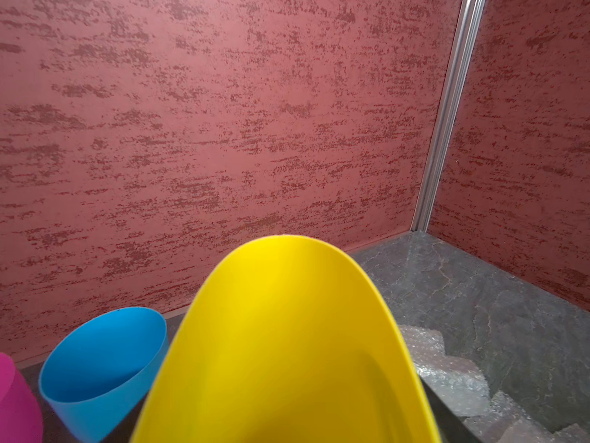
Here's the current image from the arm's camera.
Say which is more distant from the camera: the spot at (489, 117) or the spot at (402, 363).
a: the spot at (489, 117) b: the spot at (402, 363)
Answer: a: the spot at (489, 117)
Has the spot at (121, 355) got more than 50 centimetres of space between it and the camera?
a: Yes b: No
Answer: b: No
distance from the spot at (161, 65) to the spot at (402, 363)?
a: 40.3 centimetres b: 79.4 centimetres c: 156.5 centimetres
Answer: a: 40.3 centimetres
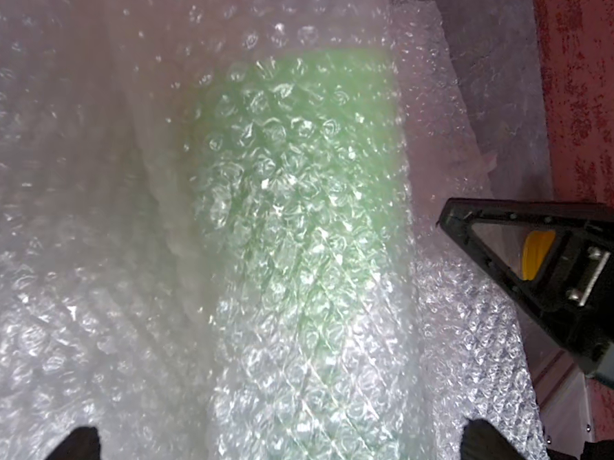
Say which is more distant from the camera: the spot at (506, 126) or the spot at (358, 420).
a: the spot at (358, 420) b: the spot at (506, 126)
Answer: b: the spot at (506, 126)
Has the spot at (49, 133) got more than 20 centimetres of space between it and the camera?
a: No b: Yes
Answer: a: No
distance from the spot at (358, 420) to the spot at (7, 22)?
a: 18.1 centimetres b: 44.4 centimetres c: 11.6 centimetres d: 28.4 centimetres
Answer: a: 18.1 centimetres
